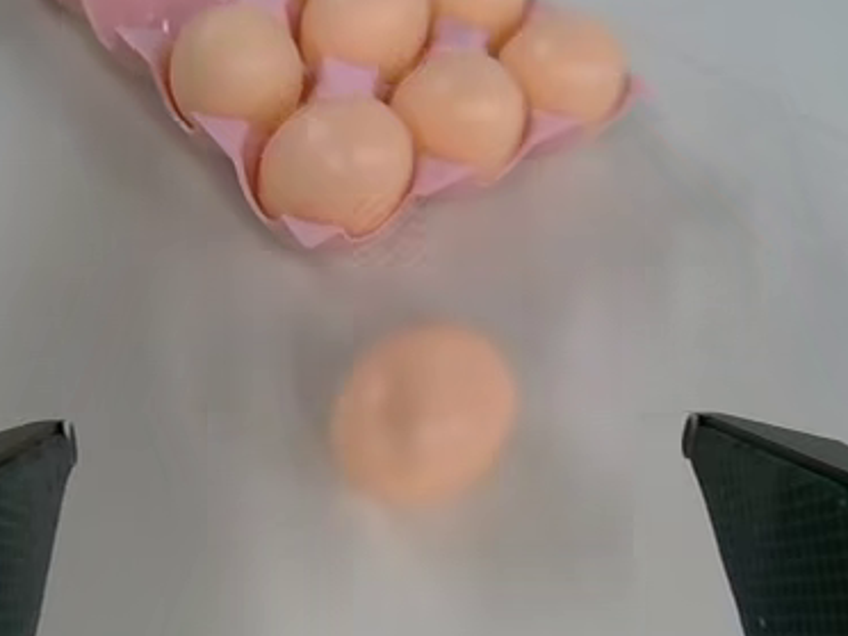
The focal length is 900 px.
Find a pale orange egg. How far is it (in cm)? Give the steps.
Location: (422, 427)
Endpoints: (386, 499), (464, 329)
Span in pixels = √((464 - 386)² + (499 - 329)²) = 187 px
Actual span ≈ 4.4 cm
Distance = focal length × actual span / span in pixels = 900 × 4.4 / 187 = 21.2 cm
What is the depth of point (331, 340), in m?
0.254
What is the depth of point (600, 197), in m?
0.297
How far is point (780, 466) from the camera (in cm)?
8.4
